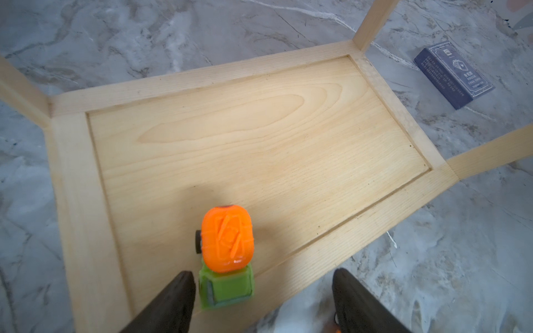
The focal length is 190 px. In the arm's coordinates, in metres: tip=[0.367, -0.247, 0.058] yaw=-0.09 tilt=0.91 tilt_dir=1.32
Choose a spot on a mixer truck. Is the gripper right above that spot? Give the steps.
Mixer truck: pixel (226, 248)
Going straight down, the gripper lands at: (254, 276)
Offset right in the picture ≈ -0.020 m
Offset up in the picture ≈ 0.012 m
Picture right, in the arm's axes = (cos(yaw), sin(yaw)) = (cos(-0.09), sin(-0.09)) = (0.996, -0.090)
Picture up, in the arm's axes = (-sin(yaw), cos(yaw)) = (0.090, 0.996)
Move = offset right * picture right + offset up * picture up = -0.020 * (0.996, -0.090) + 0.012 * (0.090, 0.996) = (-0.019, 0.014) m
Goal = tip + move = (0.367, -0.247) + (-0.019, 0.014) = (0.348, -0.233) m
Length of the move = sqrt((-0.019)^2 + 0.014^2) = 0.024 m
Lined up (within 0.02 m)? 0.024 >= 0.02, so no
